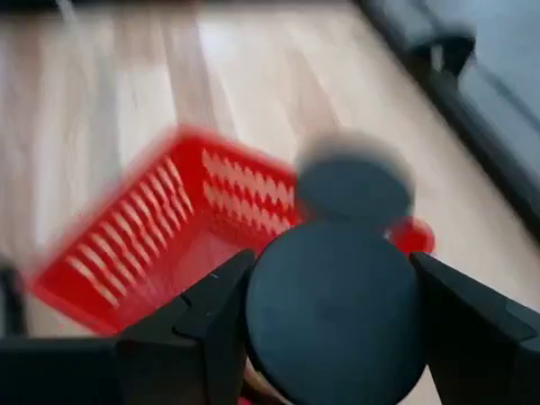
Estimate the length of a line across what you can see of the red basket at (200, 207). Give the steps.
True size ~ 11.7 cm
Opposite edges: (55, 309), (262, 158)
Apparent size = sqrt((262 - 55)**2 + (309 - 158)**2) = 256 px
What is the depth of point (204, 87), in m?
0.322
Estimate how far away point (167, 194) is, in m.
0.210
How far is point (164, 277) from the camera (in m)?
0.214
